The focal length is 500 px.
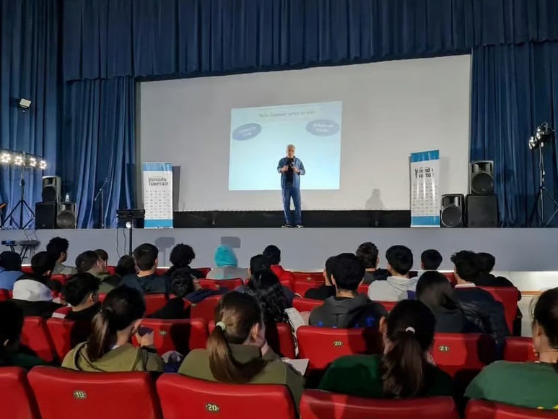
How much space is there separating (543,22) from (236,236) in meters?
5.29

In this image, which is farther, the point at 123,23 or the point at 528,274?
the point at 123,23

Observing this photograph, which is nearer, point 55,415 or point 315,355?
point 55,415

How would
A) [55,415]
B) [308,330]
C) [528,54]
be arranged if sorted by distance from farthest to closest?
[528,54], [308,330], [55,415]

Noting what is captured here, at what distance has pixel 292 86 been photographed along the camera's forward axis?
8327 millimetres

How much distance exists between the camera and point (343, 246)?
21.1 ft

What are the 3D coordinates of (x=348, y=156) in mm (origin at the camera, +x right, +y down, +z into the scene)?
(1094, -837, 7915)

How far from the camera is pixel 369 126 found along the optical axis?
7858 mm

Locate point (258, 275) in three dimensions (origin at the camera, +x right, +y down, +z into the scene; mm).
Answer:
(-103, 325, 2468)

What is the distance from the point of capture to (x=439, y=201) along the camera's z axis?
7212 mm

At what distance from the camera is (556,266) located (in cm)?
576

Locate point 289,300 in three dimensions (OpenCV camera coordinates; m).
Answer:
(0.06, 0.50, 2.77)

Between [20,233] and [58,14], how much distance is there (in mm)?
4460

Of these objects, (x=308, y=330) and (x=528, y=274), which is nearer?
(x=308, y=330)

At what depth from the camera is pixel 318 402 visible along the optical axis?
50.0 inches

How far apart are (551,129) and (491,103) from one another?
92 cm

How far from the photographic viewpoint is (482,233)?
19.7ft

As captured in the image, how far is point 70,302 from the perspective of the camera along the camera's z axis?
2.41 meters

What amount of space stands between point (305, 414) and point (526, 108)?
7.25m

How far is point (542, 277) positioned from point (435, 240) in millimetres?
1310

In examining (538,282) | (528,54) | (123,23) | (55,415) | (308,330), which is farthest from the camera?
(123,23)

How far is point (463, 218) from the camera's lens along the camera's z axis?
6699 millimetres

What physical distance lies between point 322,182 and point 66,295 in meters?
5.86
